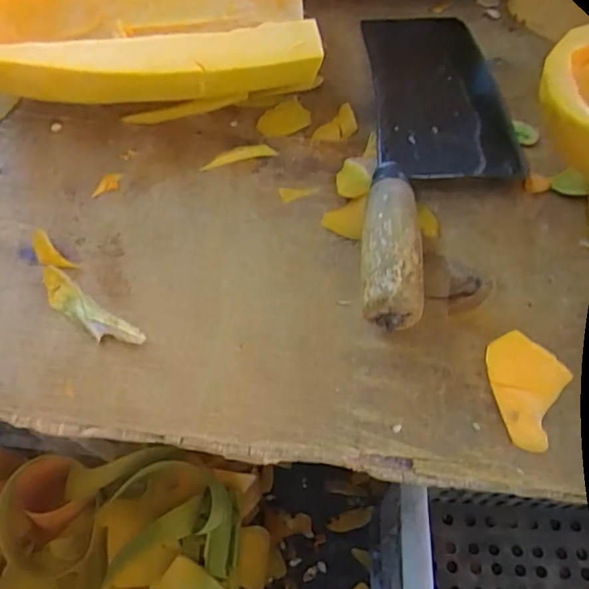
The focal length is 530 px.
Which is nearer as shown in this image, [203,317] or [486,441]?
[486,441]

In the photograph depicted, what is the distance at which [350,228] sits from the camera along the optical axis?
29.4 cm

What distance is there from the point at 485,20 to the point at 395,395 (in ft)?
0.906

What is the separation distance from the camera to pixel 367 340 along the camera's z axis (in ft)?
0.864

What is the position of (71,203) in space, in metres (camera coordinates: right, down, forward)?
(-0.130, -0.053, 0.307)

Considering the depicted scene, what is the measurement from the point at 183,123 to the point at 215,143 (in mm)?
27

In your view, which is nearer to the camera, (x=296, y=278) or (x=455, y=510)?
(x=296, y=278)

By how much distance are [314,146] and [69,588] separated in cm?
42.2

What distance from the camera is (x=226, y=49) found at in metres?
0.289

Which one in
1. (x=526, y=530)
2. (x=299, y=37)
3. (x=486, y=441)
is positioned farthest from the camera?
(x=526, y=530)

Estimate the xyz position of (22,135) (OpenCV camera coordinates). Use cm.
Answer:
(-17.2, -10.1, 33.4)

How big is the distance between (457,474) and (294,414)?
0.077 meters

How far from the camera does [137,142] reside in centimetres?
33.3

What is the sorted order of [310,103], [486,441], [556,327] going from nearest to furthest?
[486,441], [556,327], [310,103]

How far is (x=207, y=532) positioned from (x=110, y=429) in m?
0.237

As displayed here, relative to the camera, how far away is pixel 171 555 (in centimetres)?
42.9

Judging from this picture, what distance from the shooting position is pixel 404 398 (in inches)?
9.77

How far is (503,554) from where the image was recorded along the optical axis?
507 millimetres

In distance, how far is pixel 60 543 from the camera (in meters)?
0.454

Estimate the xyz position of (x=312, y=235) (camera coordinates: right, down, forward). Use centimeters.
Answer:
(1.0, -3.3, 29.4)

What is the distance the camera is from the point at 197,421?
24.5cm

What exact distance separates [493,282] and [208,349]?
0.152 metres

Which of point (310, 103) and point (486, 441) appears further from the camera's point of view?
point (310, 103)
